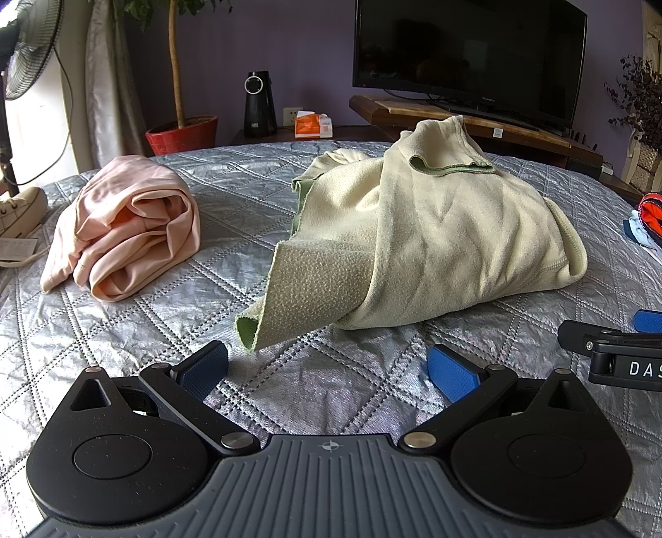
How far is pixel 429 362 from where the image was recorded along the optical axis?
0.132 metres

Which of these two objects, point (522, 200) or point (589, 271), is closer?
point (522, 200)

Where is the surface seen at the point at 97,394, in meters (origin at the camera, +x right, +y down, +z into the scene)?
(-0.071, 0.036, 0.069)

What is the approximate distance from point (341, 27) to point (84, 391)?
1.295 meters

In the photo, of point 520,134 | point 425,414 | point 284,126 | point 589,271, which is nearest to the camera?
point 425,414

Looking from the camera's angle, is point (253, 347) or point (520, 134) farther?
point (520, 134)

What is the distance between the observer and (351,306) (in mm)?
129

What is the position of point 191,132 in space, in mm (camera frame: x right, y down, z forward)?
(-402, -417, 759)

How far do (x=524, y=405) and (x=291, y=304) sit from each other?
9.3cm

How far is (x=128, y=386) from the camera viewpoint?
0.076 m

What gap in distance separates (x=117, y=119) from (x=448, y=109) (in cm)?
108.1

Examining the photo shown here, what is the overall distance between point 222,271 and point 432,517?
0.180 metres

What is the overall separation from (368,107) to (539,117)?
2.430ft

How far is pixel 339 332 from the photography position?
0.153 m

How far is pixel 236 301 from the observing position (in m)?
0.168

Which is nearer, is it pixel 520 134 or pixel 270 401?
pixel 270 401

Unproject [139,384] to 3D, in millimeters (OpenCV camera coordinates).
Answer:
(-58, 33, 77)

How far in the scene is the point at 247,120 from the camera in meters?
0.915

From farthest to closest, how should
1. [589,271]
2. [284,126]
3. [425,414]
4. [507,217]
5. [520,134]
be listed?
[284,126], [520,134], [589,271], [507,217], [425,414]

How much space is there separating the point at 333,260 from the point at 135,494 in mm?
109

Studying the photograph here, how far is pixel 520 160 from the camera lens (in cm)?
44.8

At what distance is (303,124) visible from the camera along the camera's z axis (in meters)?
0.897

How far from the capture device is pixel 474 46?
29.55 inches
